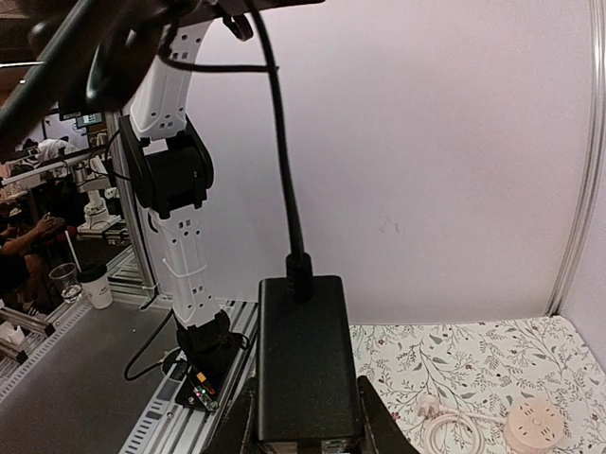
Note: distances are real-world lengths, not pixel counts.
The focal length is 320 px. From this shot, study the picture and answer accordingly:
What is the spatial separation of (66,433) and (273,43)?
31.21 inches

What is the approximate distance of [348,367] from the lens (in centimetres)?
8.3

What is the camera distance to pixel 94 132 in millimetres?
3222

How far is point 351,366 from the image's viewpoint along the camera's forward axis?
0.084 metres

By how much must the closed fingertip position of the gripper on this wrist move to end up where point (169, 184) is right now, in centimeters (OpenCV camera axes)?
(-15.7, -9.9, 25.5)

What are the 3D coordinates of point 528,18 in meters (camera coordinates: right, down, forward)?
(0.418, -0.386, 0.413)

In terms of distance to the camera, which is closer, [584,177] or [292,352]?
[292,352]

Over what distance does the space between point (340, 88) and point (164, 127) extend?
32.7 cm

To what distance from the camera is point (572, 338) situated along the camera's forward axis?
19.99 inches

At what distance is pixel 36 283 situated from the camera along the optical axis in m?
1.737

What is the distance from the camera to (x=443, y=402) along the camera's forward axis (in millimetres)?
446

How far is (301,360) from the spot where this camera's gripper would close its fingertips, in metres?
0.017

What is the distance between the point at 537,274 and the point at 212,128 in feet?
2.576

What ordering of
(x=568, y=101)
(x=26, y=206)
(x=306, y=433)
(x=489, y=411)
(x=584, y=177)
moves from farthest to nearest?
(x=26, y=206) > (x=584, y=177) > (x=568, y=101) > (x=489, y=411) > (x=306, y=433)

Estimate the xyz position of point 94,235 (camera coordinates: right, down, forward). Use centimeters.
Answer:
(-86.6, 4.4, 113.9)

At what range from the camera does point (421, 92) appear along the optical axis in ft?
1.692

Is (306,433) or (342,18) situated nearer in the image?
(306,433)

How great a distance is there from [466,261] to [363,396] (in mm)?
638

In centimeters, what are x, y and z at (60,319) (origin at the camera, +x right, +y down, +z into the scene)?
(-64.5, 24.8, 66.0)

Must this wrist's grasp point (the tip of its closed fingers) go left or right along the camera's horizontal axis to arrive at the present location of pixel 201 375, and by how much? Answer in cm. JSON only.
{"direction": "left", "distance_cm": 17.6}

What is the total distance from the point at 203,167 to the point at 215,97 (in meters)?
0.274

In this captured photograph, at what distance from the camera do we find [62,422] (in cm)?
38.8

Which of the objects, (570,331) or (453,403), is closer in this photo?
(453,403)

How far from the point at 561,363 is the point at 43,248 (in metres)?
2.733

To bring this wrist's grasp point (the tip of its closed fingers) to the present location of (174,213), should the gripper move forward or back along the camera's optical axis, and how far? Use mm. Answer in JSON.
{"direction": "forward", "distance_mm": 278}

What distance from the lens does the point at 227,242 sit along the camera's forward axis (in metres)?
0.701

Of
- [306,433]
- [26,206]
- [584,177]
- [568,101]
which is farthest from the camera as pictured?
[26,206]
